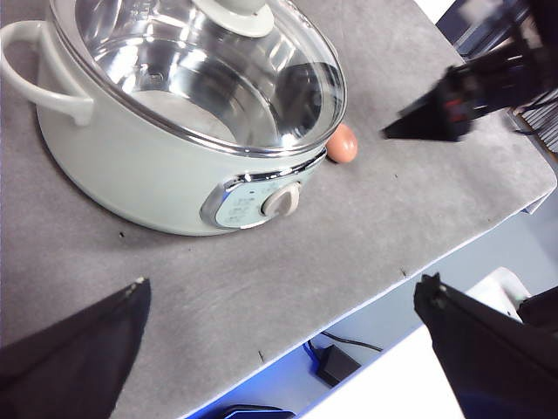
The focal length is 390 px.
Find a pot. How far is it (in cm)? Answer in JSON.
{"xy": [190, 113], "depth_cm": 42.8}
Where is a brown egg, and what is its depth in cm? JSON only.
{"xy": [342, 146], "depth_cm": 52.3}
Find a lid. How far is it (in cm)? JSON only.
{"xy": [264, 93], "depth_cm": 40.8}
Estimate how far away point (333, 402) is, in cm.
35.2
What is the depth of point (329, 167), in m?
0.52
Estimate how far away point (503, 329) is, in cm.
9.3
